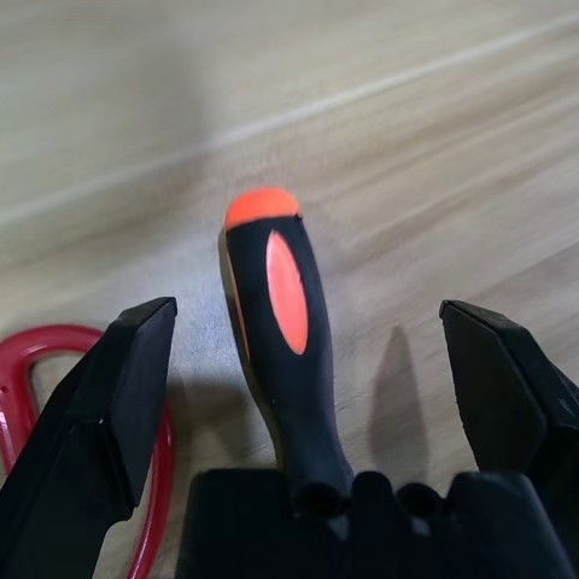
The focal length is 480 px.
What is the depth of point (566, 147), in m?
0.170
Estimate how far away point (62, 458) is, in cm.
7.2
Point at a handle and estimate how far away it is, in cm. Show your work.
Pixel: (276, 284)
Opposite edges: (245, 352), (329, 338)
Size in pixels = sqrt((329 - 245)^2 + (352 - 338)^2) = 85 px
True size: about 2.2 cm
Depth = focal length * true size / size in pixels = 480 * 2.2 / 85 = 12.4 cm
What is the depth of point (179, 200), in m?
0.144
